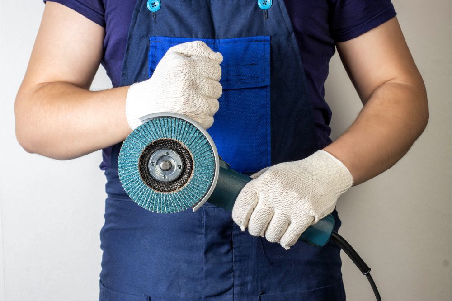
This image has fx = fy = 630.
(1) Depth of the angle grinder at pixel (195, 176) from the viewer?
(a) 111.8 cm
(b) 74.6 cm
(c) 49.8 cm
(d) 33.2 cm
Solution: b
(2) Seen from the camera, which is farther off, the white knit glove at pixel (291, 197) or the black power cord at pixel (356, 261)?
(a) the white knit glove
(b) the black power cord
Solution: b
(3) How wide must the gripper open to fit around the white knit glove at pixel (291, 197)?
(a) 9.0 cm
(b) 13.0 cm
Solution: a
